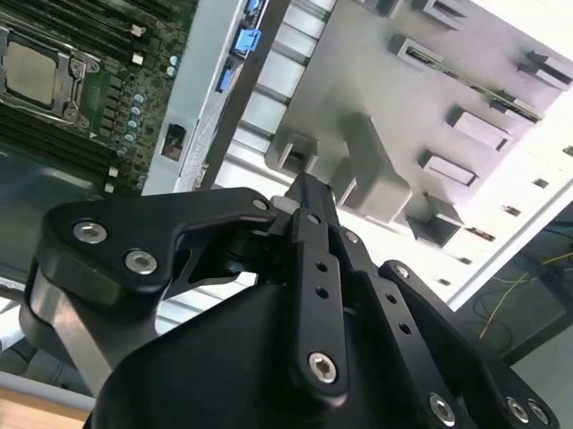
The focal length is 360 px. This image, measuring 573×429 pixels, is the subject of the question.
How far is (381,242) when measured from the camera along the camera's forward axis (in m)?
0.420

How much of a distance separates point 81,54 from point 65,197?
0.136 m

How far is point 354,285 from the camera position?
10.6cm

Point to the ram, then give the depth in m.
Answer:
(487, 91), 0.307 m

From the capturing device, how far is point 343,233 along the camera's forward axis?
13.0 cm

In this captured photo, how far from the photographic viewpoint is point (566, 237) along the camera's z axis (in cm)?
130.0

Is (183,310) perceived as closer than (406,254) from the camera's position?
No

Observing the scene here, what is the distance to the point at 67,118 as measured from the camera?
33.0 centimetres

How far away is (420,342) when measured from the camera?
0.272 feet

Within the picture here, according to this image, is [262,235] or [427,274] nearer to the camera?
[262,235]

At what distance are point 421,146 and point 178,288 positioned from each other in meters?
0.307

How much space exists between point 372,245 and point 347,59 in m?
0.213

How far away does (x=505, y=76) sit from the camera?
0.309 meters

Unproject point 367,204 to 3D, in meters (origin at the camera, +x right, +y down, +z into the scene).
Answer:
(0.052, -0.005, 0.226)

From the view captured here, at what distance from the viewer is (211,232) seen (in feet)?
0.334

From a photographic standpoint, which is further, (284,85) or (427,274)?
(427,274)

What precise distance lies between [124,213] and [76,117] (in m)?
0.305

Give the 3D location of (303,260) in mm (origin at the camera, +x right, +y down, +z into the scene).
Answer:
(5, 13, 94)
